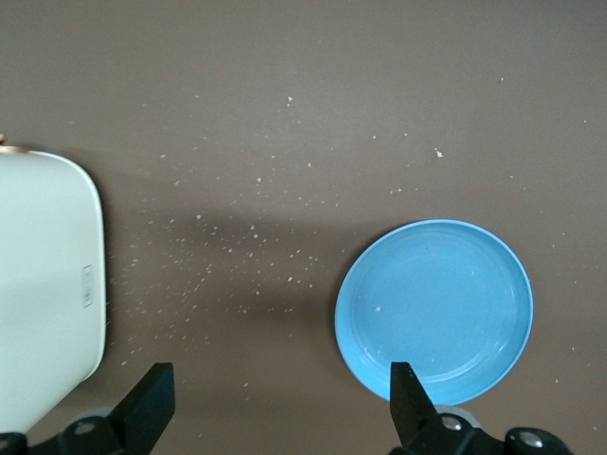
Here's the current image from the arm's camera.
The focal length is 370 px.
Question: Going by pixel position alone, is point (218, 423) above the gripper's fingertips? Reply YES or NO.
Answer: NO.

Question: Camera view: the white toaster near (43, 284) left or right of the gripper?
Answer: From what I can see, left.

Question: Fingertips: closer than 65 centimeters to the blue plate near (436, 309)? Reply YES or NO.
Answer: YES

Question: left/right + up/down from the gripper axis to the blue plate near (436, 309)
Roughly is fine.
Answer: You'd move 15 centimeters to the right and 4 centimeters down.

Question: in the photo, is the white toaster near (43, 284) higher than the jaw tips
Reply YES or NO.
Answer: YES.

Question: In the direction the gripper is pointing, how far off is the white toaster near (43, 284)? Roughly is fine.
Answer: Around 11 centimeters to go.

